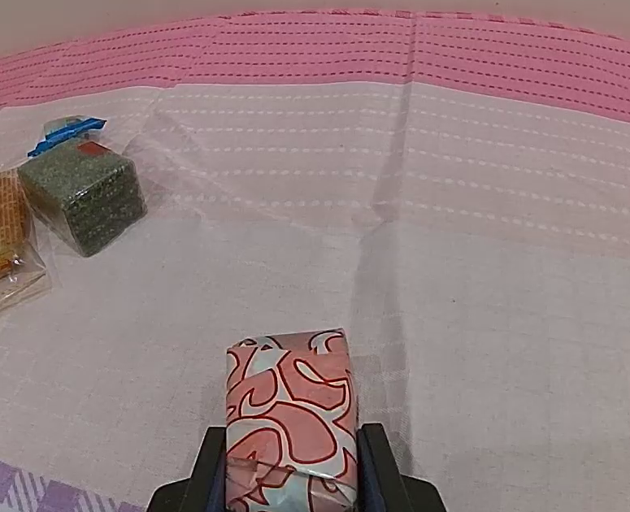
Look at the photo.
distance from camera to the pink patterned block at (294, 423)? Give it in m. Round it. about 0.10 metres
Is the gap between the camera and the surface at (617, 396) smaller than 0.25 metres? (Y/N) Y
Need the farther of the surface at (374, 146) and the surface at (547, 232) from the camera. the surface at (374, 146)
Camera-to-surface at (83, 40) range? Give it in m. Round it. about 0.42 metres
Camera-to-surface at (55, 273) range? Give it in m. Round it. about 0.18 metres
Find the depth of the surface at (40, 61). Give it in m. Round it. about 0.40 metres
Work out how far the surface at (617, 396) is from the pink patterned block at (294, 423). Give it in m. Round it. about 0.10 metres
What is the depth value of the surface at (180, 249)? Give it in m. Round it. about 0.19 metres
